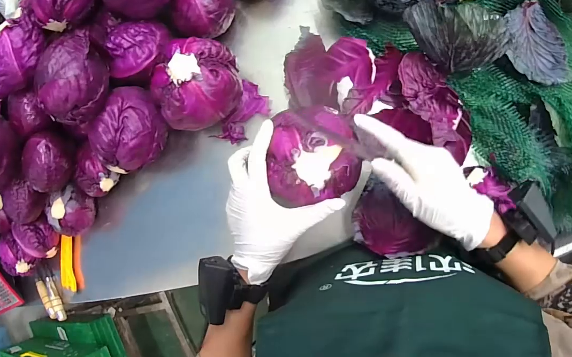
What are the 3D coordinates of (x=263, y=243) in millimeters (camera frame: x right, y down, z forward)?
(-24, 70, 349)

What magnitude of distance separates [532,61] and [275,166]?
407mm

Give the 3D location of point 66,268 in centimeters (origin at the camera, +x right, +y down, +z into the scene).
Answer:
(-41.5, 17.9, 50.4)

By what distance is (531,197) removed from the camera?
0.826 ft

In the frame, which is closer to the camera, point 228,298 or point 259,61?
point 228,298

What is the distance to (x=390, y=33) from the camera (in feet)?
1.374

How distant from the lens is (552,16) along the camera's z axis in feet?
1.056

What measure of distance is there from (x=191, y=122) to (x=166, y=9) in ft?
0.600

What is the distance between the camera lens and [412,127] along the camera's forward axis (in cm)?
38.0

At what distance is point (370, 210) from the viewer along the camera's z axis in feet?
1.351

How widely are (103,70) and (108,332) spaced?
0.811m

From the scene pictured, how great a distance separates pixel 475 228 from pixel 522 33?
12.65 inches

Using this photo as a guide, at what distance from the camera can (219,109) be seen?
0.403 meters

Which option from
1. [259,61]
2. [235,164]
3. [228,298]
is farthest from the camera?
[259,61]

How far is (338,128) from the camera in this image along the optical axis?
0.335 meters

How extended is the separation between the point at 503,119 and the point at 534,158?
0.222 feet

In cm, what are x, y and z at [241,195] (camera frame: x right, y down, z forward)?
(-4.9, 1.9, 35.7)

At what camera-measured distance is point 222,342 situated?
0.341 metres

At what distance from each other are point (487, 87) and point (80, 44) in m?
0.520

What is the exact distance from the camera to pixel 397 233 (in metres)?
0.389

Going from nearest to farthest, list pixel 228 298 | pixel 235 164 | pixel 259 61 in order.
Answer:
pixel 228 298
pixel 235 164
pixel 259 61
